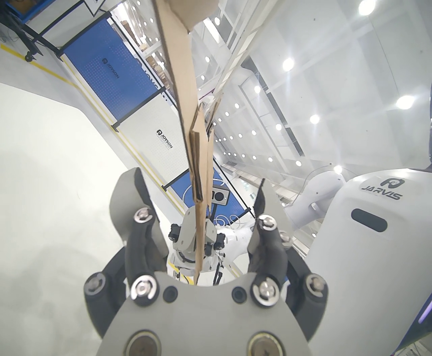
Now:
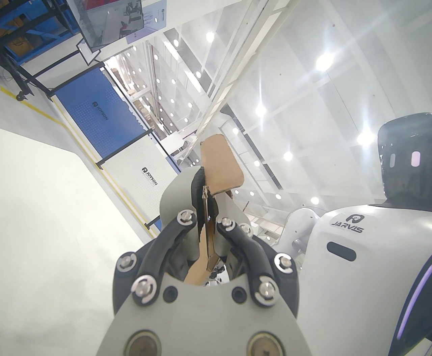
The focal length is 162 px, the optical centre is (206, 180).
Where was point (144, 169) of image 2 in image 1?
[159, 131]
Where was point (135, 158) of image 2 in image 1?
[149, 119]
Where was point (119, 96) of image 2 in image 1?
[130, 53]
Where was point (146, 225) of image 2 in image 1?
[163, 187]
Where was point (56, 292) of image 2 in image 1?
[50, 243]
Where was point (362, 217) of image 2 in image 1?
[402, 181]
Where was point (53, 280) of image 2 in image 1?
[48, 232]
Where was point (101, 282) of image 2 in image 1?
[104, 235]
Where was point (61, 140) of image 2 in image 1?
[75, 102]
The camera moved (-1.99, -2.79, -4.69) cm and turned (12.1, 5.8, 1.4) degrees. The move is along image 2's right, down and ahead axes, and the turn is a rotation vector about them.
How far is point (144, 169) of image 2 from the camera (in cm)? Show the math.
Match in image 1: (159, 131)
Lens distortion: small
With the camera's turn undone = (159, 131) rotated by (-12.1, -5.8, -1.4) degrees = (142, 167)
Disparity in x = 142 - 144 = -2 px, too small to triangulate
Estimated depth ≈ 301.8 cm
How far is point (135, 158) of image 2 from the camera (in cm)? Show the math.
Match in image 1: (149, 119)
Lens distortion: small
With the camera's turn undone = (149, 119) rotated by (-12.1, -5.8, -1.4) degrees = (132, 156)
Disparity in x = 132 - 135 = -3 px, too small to triangulate
Estimated depth ≈ 299.0 cm
